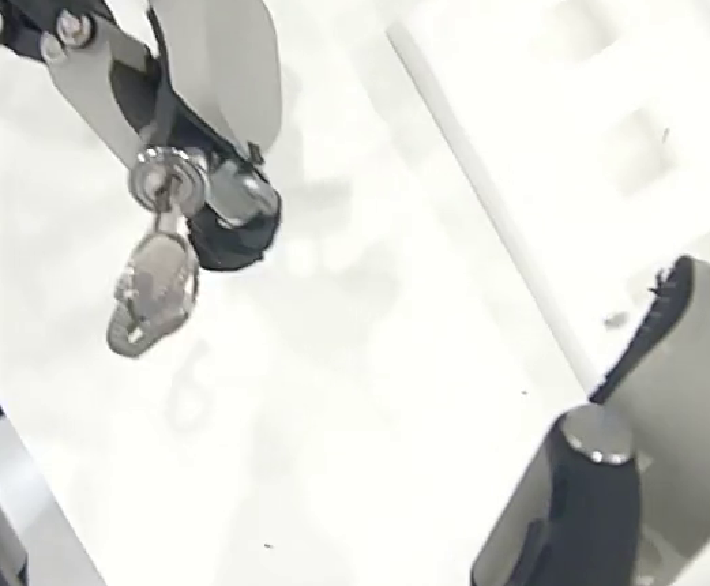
The white foam tray located at (630, 104) — depth?
(1) 17.7 inches
(2) 31.6 inches
1
Can you tell how far the spot at pixel (571, 47) is from the camera?
(1) 17.3 inches
(2) 9.0 inches
1
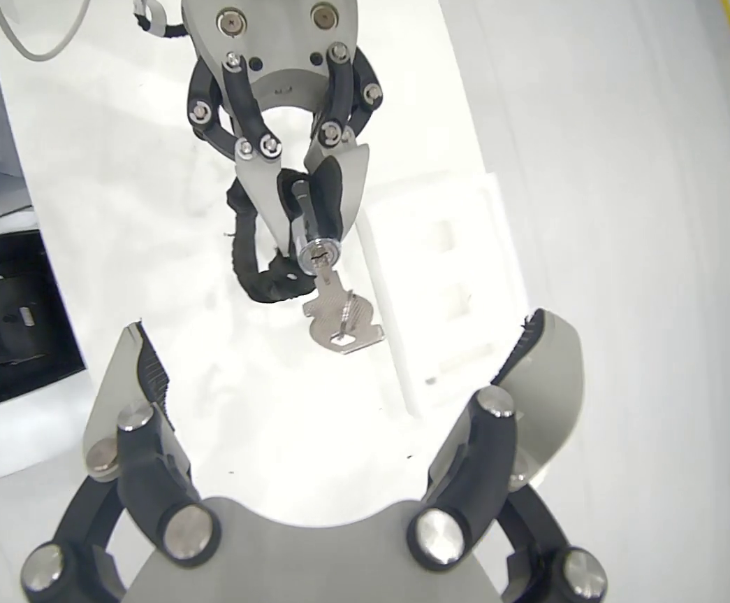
The keyhole located at (320, 252) — depth?
(1) 5.7 inches
(2) 10.4 inches
(3) 19.0 inches
1
Can you tell how far the spot at pixel (390, 19) is from the camera?
(1) 18.4 inches
(2) 10.4 inches
1
